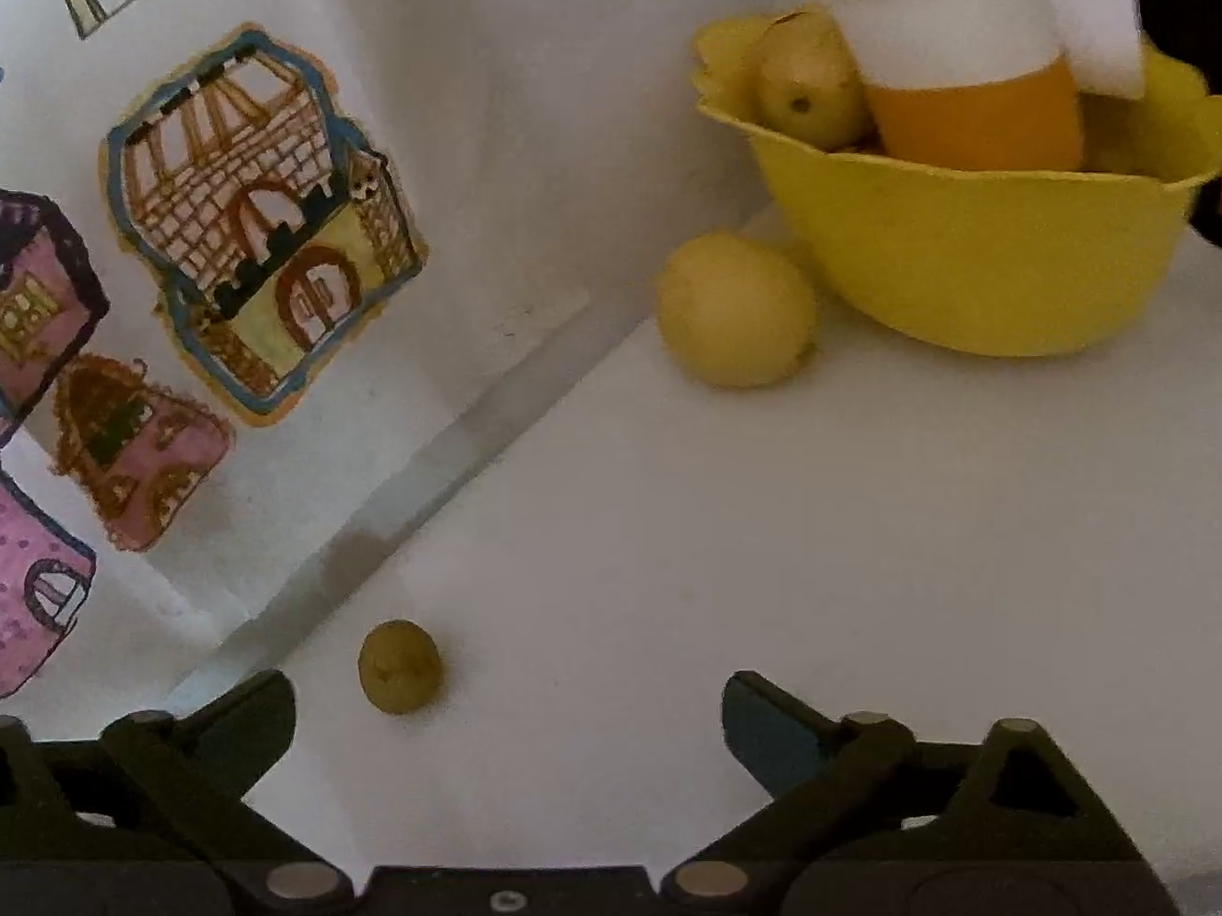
Q1. the small round brownish fruit at (399, 666) how wide
A1. About 0.027 m

Q2. How far from the camera would you say the small round brownish fruit at (399, 666) is?
A2. About 0.207 m

Q3. Any idea how far the small round brownish fruit at (399, 666) is from the yellow bowl at (974, 263)?
A3. About 0.213 m

